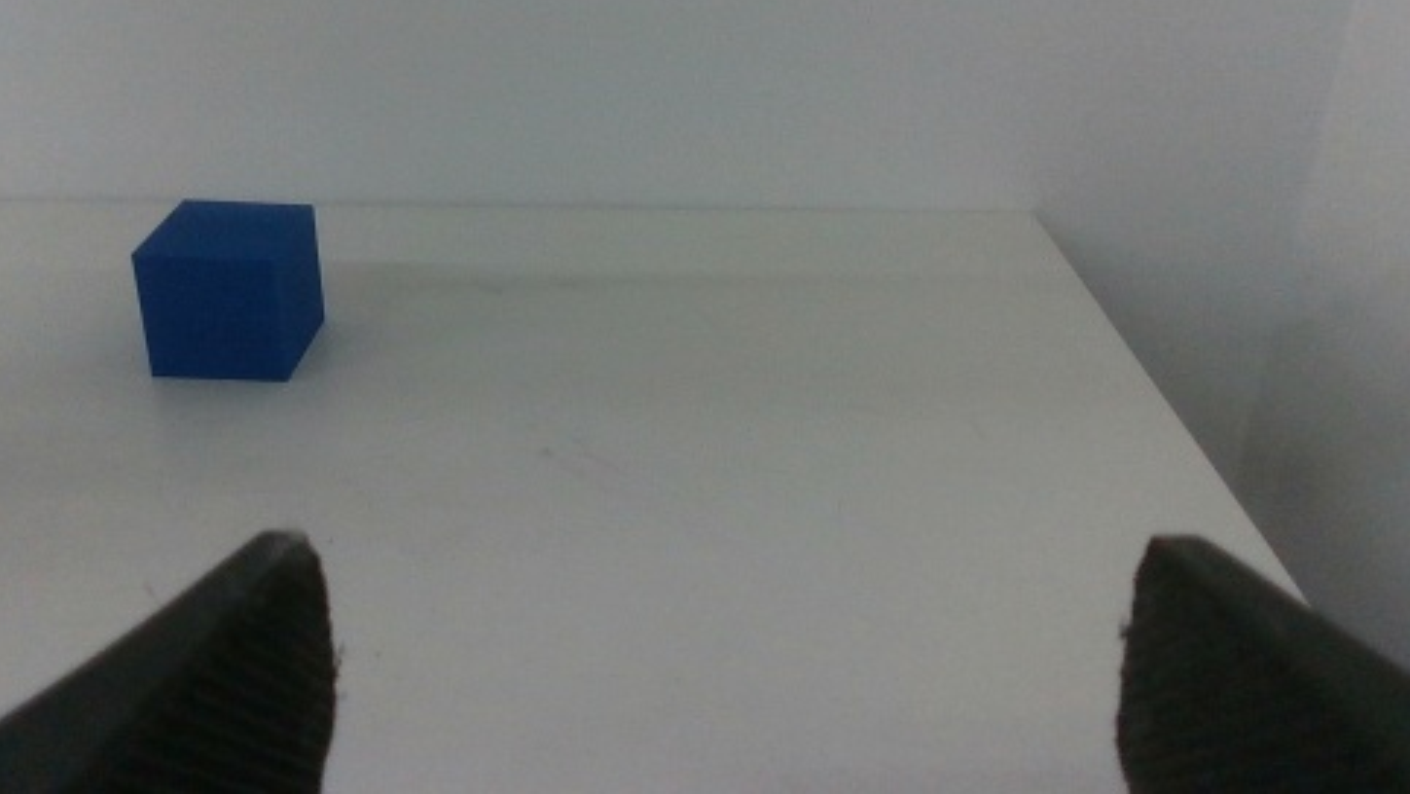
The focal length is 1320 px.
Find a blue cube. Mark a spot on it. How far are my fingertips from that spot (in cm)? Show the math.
Where the fingertips would meet: pixel (727, 631), depth: about 11.9 cm
Blue cube: pixel (232, 290), depth: about 48.1 cm
Ahead = object depth - fingertip depth = 48.1 - 11.9 = 36.2 cm
Right of the fingertips: about -15.8 cm
Down from the fingertips: about -2.7 cm
Distance = sqrt(ahead^2 + right^2 + down^2) = sqrt(36.2^2 + (-15.8)^2 + (-2.7)^2) = 39.6 cm
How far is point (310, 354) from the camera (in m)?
0.52
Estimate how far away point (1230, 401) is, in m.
0.72
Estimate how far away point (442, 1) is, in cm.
61.9
